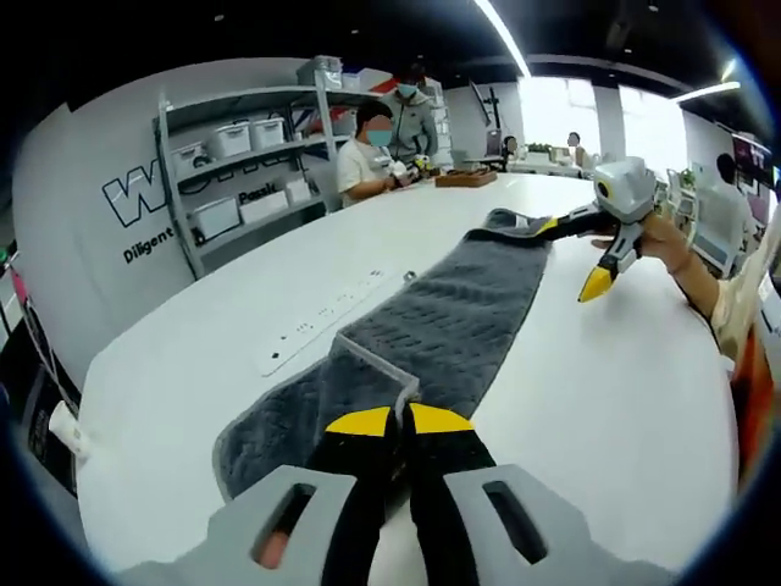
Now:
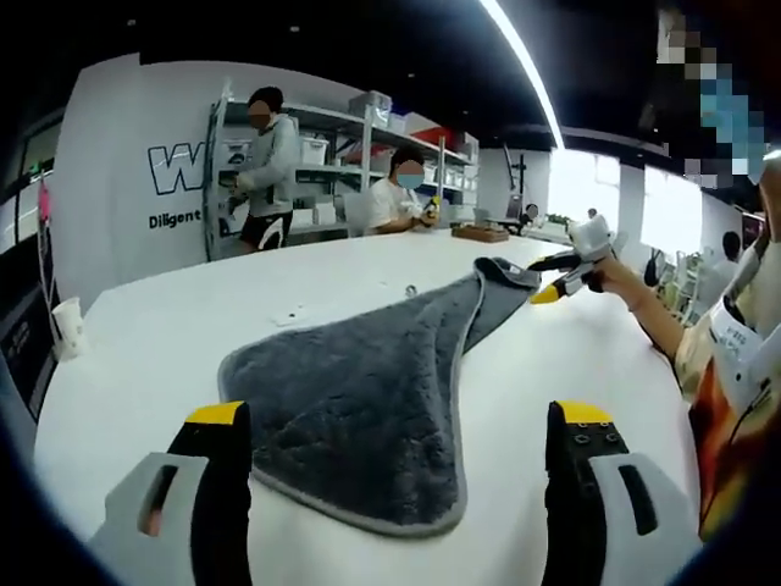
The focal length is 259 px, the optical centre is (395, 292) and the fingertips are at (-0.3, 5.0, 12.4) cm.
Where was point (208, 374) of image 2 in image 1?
[205, 469]
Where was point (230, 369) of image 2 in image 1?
[225, 461]
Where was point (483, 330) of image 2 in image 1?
[514, 325]
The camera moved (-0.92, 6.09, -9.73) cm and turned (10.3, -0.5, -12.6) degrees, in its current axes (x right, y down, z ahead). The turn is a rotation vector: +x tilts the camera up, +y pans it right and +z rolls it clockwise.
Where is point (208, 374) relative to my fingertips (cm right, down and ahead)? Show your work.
Same point in image 1: (205, 469)
Lens distortion: too large to triangulate
Depth by eye ~ 22.8 cm
Right of the camera ~ -21.5 cm
Down from the camera ~ 9.4 cm
Offset = (right, down, depth) - fingertips = (-21.5, 9.4, 22.8) - (-0.3, 5.0, 12.4) = (-21.2, 4.4, 10.4) cm
Between the fingers? no
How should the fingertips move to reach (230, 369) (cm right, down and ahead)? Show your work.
Same point in image 1: (225, 461)
Lens distortion: too large to triangulate
Depth by eye ~ 23.6 cm
Right of the camera ~ -18.5 cm
Down from the camera ~ 8.6 cm
Offset = (right, down, depth) - fingertips = (-18.5, 8.6, 23.6) - (-0.3, 5.0, 12.4) = (-18.2, 3.6, 11.2) cm
Between the fingers? no
